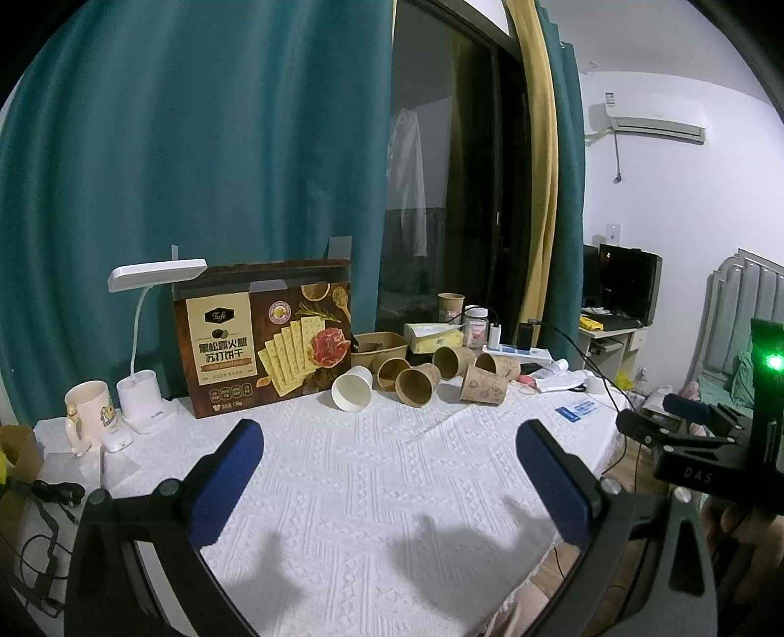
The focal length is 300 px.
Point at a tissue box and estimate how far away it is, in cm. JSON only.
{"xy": [426, 337], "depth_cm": 68.5}
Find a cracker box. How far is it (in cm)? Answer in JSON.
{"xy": [262, 332], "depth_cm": 48.9}
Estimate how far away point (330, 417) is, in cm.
50.6
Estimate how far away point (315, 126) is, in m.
0.515
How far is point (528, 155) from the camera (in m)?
1.015
